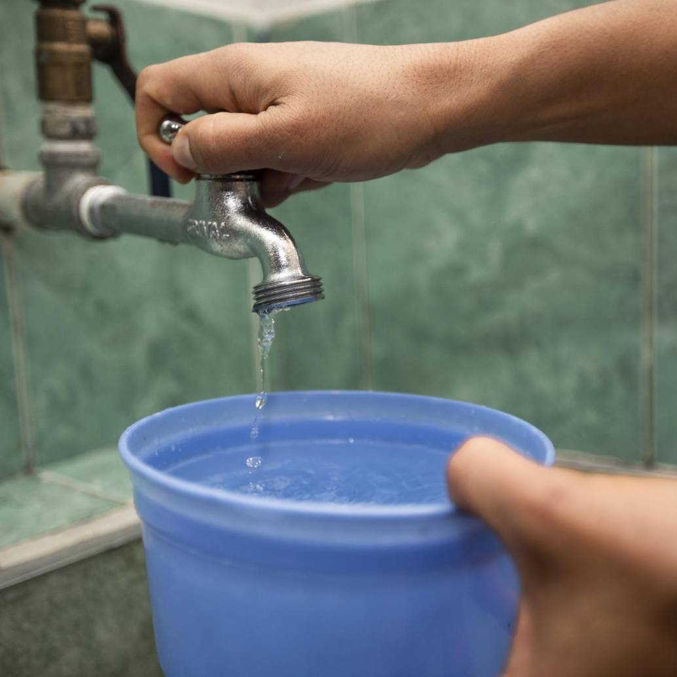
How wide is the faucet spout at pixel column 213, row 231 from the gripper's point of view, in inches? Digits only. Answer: 1.2
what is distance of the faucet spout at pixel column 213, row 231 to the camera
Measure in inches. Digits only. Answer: 16.8
